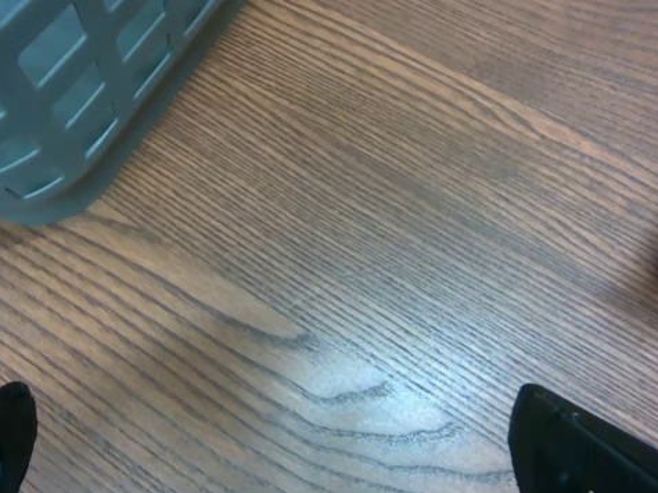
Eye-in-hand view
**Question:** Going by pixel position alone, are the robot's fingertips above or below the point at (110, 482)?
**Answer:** The robot's fingertips appear above the point at (110, 482) in the image.

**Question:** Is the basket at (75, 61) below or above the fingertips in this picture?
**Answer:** The basket at (75, 61) appears above the fingertips in the picture.

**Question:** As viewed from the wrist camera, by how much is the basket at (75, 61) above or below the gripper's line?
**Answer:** Nudge it 0.064 m up.

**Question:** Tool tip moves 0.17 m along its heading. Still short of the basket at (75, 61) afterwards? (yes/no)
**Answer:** No

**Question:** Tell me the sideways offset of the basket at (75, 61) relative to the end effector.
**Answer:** That's 0.055 m to the left.

